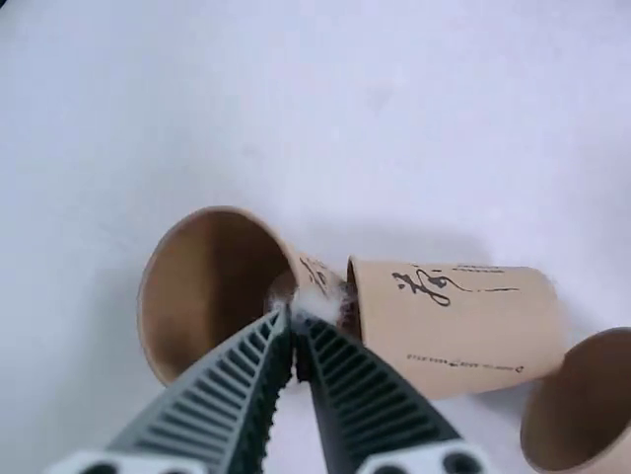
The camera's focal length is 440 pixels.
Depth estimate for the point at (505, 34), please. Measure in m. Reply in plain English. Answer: The camera is separated from the point at (505, 34) by 0.273 meters.
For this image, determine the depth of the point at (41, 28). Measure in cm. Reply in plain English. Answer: The z-distance from the camera to the point at (41, 28) is 31.7 centimeters.
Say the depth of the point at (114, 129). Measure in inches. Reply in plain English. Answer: The range from the camera to the point at (114, 129) is 11.5 inches.
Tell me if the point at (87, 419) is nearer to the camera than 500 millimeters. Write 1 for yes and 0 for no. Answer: 1
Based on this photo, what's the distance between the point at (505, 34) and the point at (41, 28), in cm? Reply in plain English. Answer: The distance from the point at (505, 34) to the point at (41, 28) is 31.5 centimeters.
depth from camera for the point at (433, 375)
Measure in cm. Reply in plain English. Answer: Looking through the camera, the point at (433, 375) is about 16.7 centimeters away.
